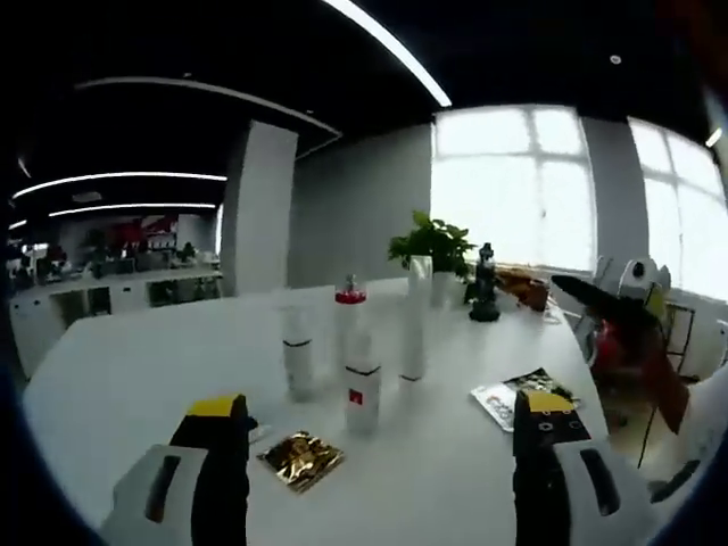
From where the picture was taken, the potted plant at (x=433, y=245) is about 91.4 cm away.
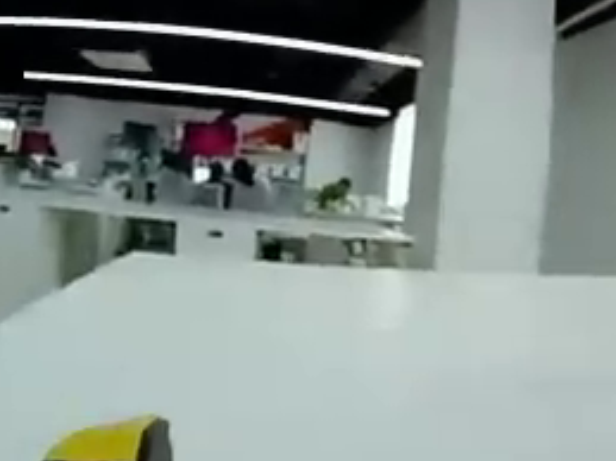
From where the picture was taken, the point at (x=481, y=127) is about 296.5 cm away.
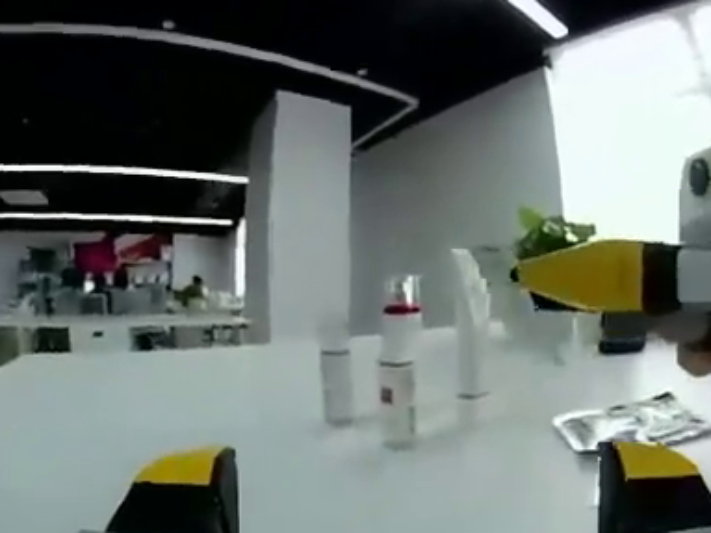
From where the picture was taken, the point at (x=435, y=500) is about 23.4 cm away.
